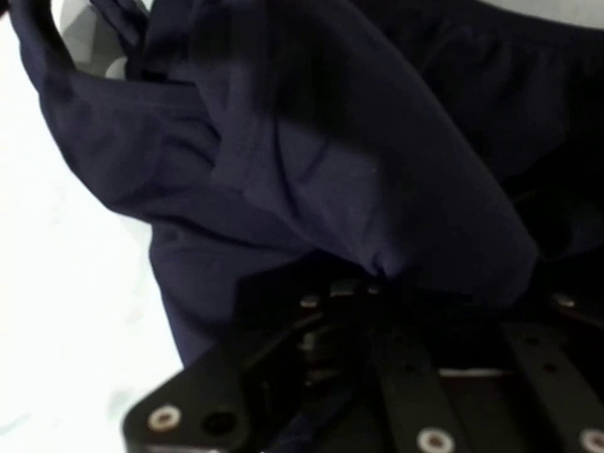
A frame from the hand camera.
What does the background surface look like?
It is a pale surface that looks bright white on the left side.
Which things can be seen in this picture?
Dark fabric, a black gripper with screws, a white surface
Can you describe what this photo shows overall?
A black mechanical gripper with round metal screws reaches in from the bottom of the view. Dark navy or purplish fabric is bunched and folded in front of it, filling most of the picture. A bright white area shows along the left side.
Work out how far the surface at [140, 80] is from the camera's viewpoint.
Around 16.8 cm
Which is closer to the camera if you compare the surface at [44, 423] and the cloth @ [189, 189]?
The cloth @ [189, 189]
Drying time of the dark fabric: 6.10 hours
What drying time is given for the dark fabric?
The drying time given for the dark fabric is 6.10 hours.
